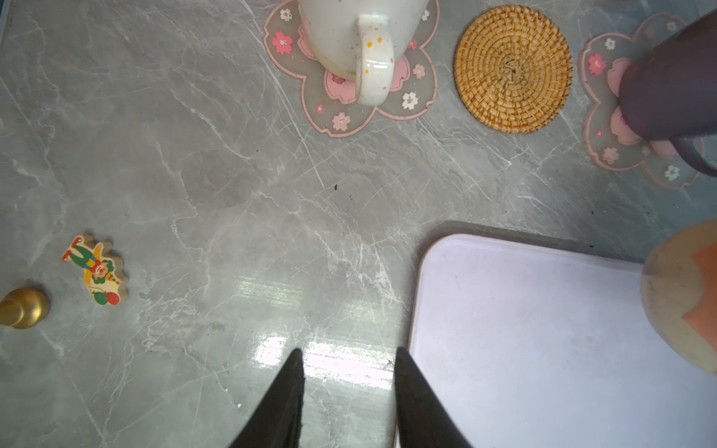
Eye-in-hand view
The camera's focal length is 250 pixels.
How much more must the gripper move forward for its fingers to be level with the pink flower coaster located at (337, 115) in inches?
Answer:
Roughly 6.6 inches.
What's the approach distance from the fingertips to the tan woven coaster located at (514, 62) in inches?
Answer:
Roughly 7.7 inches.
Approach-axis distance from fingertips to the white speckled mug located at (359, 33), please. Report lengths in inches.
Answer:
Roughly 3.9 inches.
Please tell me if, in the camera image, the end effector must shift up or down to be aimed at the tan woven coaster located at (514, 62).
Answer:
Up.
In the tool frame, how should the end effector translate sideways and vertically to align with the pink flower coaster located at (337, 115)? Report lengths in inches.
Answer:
Left: 0.5 inches / up: 2.6 inches.
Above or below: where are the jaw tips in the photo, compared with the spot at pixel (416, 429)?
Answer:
Above.
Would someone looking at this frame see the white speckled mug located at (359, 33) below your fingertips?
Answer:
No.
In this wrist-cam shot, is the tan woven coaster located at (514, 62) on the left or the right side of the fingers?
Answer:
Right.
